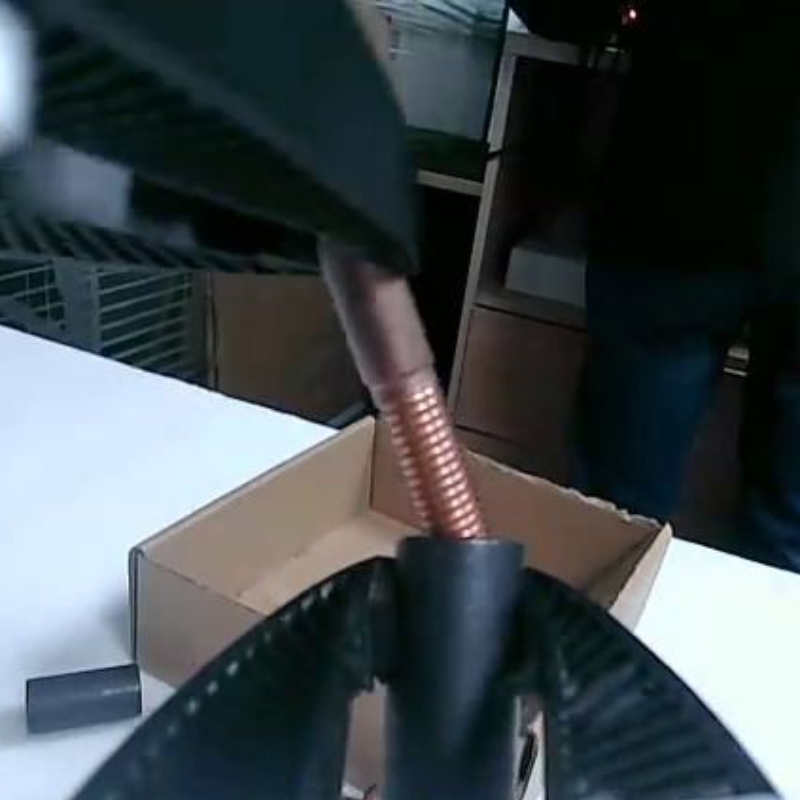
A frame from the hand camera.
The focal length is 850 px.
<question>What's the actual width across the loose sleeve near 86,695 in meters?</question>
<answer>0.018 metres.</answer>
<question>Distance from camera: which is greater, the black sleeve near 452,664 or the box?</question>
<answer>The box.</answer>
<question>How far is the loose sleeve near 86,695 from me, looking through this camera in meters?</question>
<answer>0.278 metres.</answer>
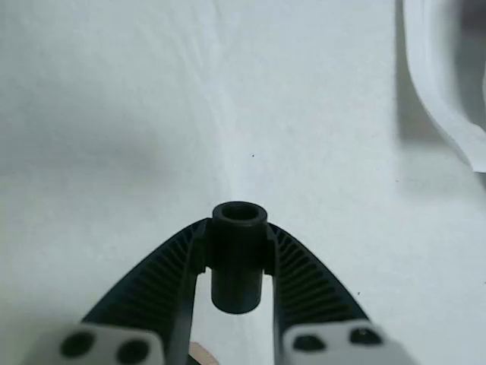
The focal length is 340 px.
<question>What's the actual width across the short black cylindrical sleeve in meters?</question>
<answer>0.019 metres.</answer>
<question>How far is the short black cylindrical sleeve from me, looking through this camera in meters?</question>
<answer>0.128 metres.</answer>
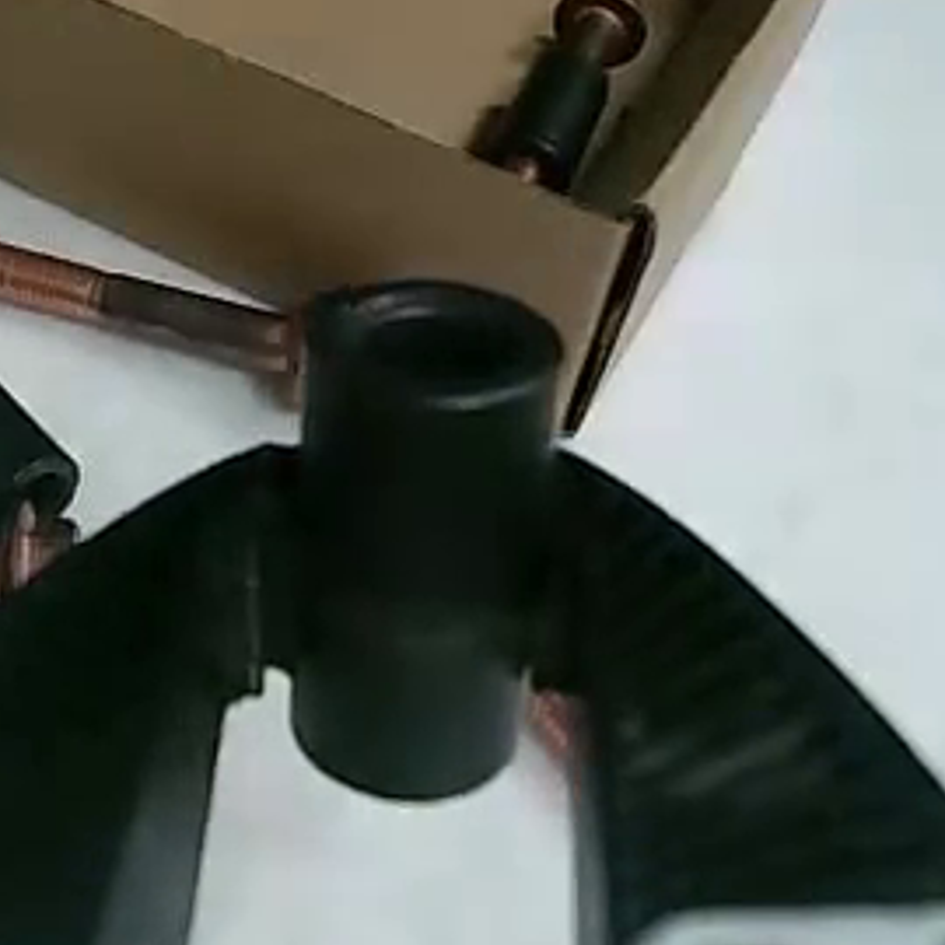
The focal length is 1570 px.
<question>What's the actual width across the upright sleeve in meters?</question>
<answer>0.018 metres.</answer>
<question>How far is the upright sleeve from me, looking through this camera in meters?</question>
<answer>0.122 metres.</answer>
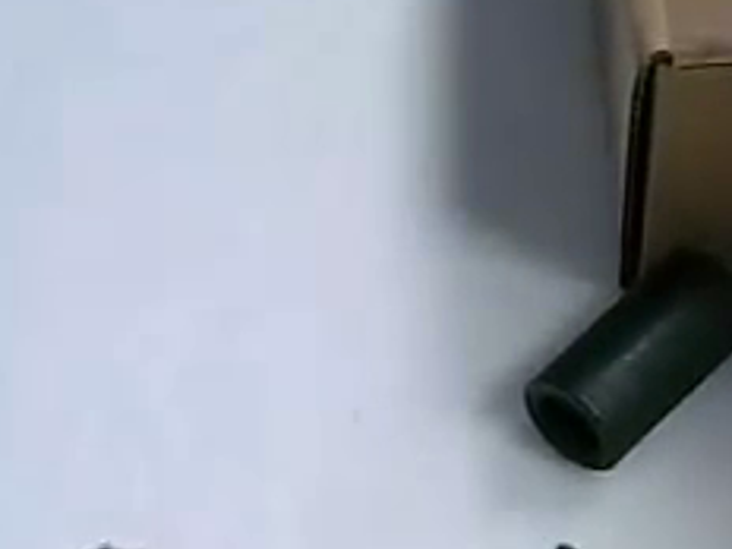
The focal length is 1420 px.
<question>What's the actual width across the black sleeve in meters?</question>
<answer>0.017 metres.</answer>
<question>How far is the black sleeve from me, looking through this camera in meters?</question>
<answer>0.210 metres.</answer>
